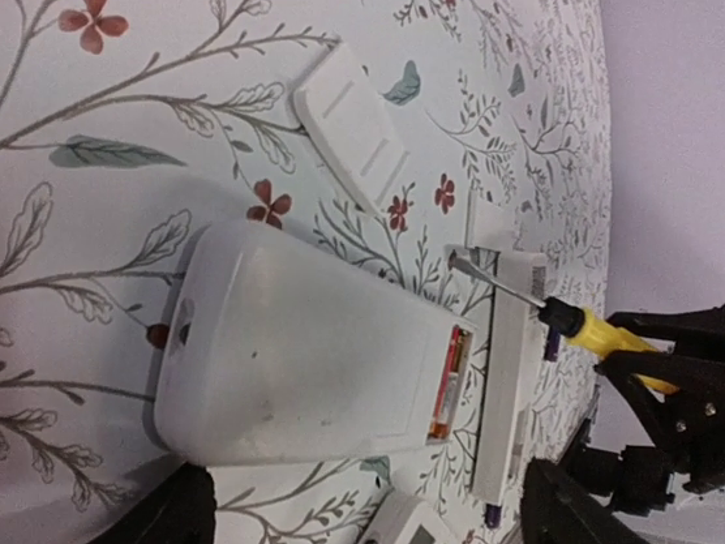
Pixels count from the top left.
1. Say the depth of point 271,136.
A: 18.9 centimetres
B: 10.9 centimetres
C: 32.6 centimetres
B: 10.9 centimetres
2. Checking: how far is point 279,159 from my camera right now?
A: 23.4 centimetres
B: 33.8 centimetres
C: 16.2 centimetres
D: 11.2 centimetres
D: 11.2 centimetres
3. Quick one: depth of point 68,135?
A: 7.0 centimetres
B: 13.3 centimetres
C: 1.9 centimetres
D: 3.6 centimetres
A: 7.0 centimetres
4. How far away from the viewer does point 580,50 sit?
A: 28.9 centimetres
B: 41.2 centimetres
B: 41.2 centimetres
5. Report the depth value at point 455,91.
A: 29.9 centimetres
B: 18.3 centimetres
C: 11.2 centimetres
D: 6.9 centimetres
B: 18.3 centimetres
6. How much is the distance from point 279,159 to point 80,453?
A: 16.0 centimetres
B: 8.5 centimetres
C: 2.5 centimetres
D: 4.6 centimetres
B: 8.5 centimetres
